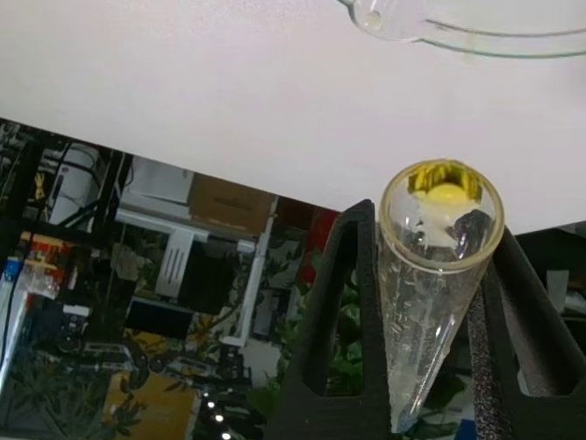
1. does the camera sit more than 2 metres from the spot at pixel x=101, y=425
yes
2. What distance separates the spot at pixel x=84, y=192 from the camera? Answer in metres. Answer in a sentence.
From the look of it, the spot at pixel x=84, y=192 is 2.6 metres from the camera.
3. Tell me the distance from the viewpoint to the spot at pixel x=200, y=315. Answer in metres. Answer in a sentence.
The z-distance from the camera to the spot at pixel x=200, y=315 is 3.0 metres.
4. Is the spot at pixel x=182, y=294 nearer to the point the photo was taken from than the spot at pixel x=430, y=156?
no
